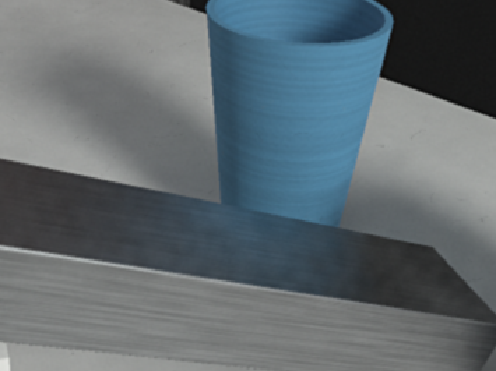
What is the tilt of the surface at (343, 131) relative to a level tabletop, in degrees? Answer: 84
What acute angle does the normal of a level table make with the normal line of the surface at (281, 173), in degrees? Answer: 84
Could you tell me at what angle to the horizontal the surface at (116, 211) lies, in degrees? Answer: 21
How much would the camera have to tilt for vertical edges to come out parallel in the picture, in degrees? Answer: 30
